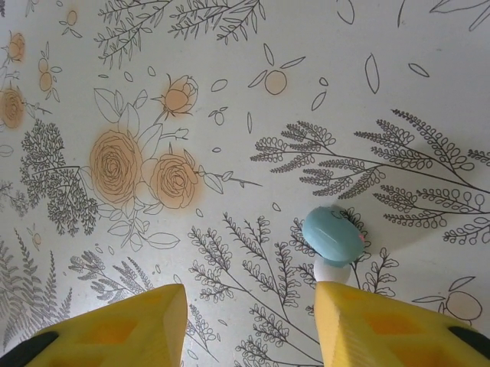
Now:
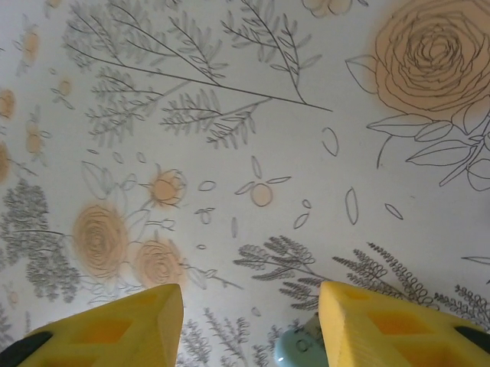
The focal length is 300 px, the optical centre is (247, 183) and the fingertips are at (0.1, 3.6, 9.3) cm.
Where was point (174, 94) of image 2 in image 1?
out of view
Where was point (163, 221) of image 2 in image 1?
[177, 131]
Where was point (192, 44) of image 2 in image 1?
out of view
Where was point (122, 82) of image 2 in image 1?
out of view
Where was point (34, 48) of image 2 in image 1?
out of view
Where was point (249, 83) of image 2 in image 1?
out of view
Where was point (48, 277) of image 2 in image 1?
[68, 212]
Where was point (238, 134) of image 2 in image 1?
[248, 24]
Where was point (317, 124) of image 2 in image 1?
out of view
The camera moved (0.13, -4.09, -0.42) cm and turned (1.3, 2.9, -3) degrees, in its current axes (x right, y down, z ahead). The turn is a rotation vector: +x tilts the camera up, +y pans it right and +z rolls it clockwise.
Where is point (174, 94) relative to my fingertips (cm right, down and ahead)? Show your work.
In image 1: out of view, so can't triangulate
Estimated depth: about 13.8 cm
Right of the camera = (x - centre x) * depth / focal length = (174 - 247) * 13.8 / 300 = -3.4 cm
Down from the camera = (y - centre y) * depth / focal length = (94 - 183) * 13.8 / 300 = -4.1 cm
Offset = (right, down, depth) - fingertips = (-3.4, -4.1, 13.8) - (0.1, 3.6, 9.3) = (-3.5, -7.7, 4.5) cm
Between the fingers? no
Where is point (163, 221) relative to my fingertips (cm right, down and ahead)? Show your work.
In image 1: (177, 131)
Lens distortion: small
Corrected for the turn = (177, 131) rotated by (-1.3, -2.9, 3) degrees = (164, 133)
Parallax in y = 133 - 221 = -88 px
Pixels from centre = 133 - 183 = -50 px
Depth = (focal length * move down - pixels from centre * move ahead) / parallax = (300 * (-4.09) - (-50) * (-0.42)) / (-88) = (-1227 - 21) / (-88) = -1248 / (-88) = 14.2 cm
Right of the camera = (x - centre x) * depth / focal length = (163 - 247) * 14.2 / 300 = -4.0 cm
Down from the camera = (y - centre y) * depth / focal length = (221 - 183) * 14.2 / 300 = 1.8 cm
Offset = (right, down, depth) - fingertips = (-4.0, 1.8, 14.2) - (0.1, 3.6, 9.3) = (-4.1, -1.8, 4.9) cm
Between the fingers? no
